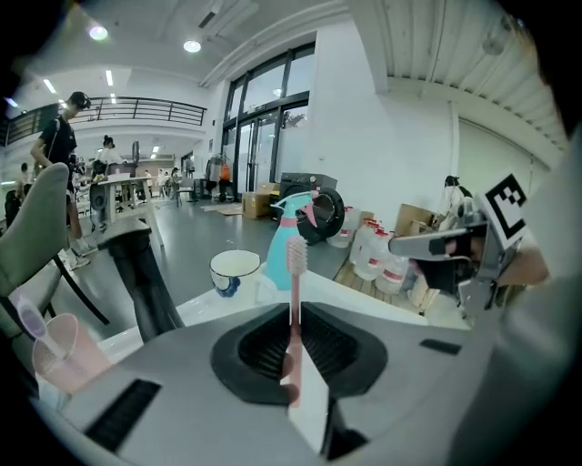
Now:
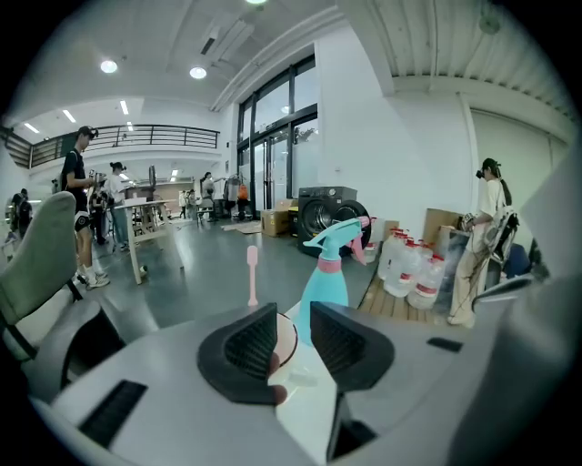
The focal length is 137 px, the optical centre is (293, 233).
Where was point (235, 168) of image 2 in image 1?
[219, 148]
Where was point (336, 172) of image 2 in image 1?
[319, 160]
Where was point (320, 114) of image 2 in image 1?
[311, 102]
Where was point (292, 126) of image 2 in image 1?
[282, 110]
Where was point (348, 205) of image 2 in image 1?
[326, 192]
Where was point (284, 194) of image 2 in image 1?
[267, 178]
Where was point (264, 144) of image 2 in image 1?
[251, 125]
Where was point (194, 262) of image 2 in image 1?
[173, 242]
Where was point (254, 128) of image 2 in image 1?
[242, 108]
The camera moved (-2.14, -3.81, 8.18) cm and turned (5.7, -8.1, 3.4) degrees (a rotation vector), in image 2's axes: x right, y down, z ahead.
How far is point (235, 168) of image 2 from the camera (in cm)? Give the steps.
In image 1: (219, 148)
Lens distortion: too large to triangulate
Depth by eye ≈ 435.7 cm
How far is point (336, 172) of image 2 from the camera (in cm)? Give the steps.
In image 1: (319, 160)
Lens distortion: too large to triangulate
Depth by eye ≈ 210.8 cm
